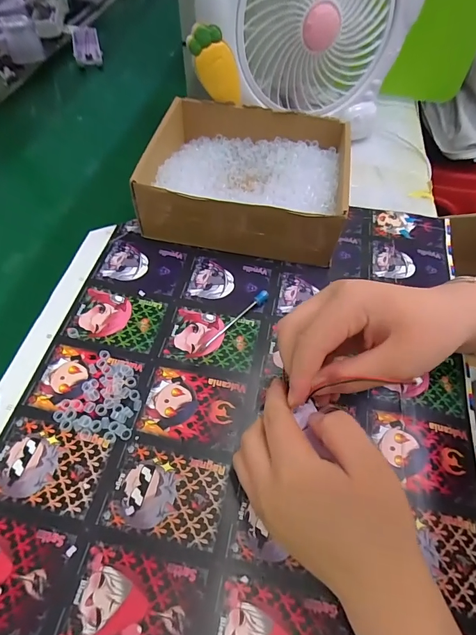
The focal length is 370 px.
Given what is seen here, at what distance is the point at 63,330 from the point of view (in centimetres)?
33.5

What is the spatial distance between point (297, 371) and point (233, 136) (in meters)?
0.347

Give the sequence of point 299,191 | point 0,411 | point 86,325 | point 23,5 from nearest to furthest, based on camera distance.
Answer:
1. point 0,411
2. point 86,325
3. point 299,191
4. point 23,5

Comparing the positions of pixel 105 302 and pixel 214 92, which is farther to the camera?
pixel 214 92

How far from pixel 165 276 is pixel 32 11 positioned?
65.0 cm

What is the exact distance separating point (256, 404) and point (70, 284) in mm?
215

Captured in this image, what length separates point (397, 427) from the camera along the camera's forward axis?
0.296 metres

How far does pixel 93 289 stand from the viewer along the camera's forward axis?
360 mm

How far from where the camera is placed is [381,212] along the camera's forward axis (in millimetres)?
442

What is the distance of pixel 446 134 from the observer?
2.935 ft

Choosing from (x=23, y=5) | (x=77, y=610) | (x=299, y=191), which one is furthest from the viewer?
(x=23, y=5)

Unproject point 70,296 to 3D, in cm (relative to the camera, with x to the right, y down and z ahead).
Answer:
(-16.1, -2.0, 35.4)

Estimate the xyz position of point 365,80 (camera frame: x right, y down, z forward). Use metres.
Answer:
(0.162, -0.301, 0.468)

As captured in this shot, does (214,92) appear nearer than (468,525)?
No

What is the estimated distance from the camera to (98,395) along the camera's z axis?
0.303 m

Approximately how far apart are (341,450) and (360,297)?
0.091 metres

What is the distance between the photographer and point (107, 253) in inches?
15.16

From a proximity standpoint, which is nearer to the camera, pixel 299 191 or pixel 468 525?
pixel 468 525

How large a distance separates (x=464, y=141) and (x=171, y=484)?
1.004 m

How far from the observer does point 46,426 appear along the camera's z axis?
0.290m

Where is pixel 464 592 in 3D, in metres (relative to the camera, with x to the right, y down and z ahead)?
(0.147, 0.178, 0.239)

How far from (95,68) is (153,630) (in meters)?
0.769

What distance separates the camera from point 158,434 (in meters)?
0.291
